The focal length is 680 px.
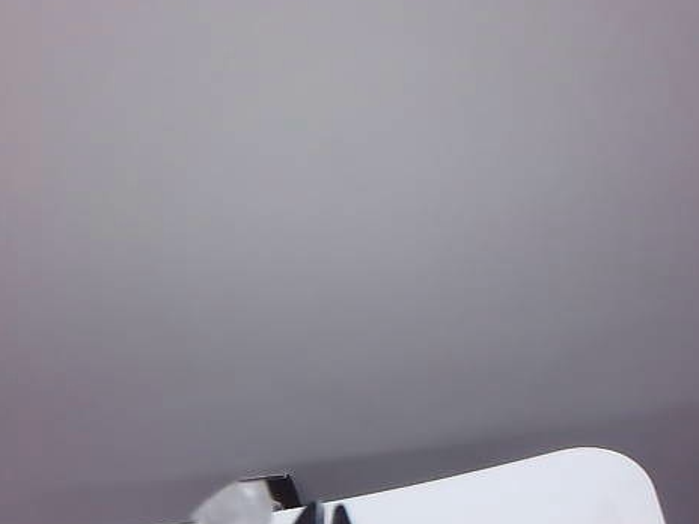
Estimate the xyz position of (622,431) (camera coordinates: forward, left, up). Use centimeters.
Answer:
(90.2, -36.4, -22.6)

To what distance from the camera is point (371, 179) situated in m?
0.801

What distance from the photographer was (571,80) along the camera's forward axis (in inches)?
27.56

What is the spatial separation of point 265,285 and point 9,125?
365 mm

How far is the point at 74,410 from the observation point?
3.451ft

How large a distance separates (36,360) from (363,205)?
55.0 cm

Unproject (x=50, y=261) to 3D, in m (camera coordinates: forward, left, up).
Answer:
(0.940, 0.397, 0.001)

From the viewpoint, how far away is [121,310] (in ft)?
3.139

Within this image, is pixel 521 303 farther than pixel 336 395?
No

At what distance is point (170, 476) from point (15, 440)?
248 millimetres

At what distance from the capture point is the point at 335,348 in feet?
3.028

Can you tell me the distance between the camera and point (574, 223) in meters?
0.775

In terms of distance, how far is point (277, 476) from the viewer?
1.048 metres

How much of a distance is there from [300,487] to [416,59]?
2.165 ft

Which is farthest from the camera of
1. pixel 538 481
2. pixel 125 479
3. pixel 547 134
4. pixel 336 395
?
pixel 125 479

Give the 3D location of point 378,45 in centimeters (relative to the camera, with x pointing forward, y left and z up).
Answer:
(72.9, -3.2, 23.1)

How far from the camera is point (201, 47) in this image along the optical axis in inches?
30.31

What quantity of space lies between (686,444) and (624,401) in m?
0.109

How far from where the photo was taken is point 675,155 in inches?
28.10

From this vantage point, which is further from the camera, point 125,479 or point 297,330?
point 125,479

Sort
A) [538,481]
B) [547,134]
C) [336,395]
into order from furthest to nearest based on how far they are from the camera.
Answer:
1. [336,395]
2. [547,134]
3. [538,481]

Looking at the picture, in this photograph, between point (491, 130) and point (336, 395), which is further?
point (336, 395)

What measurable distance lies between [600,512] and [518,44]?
1.503 ft
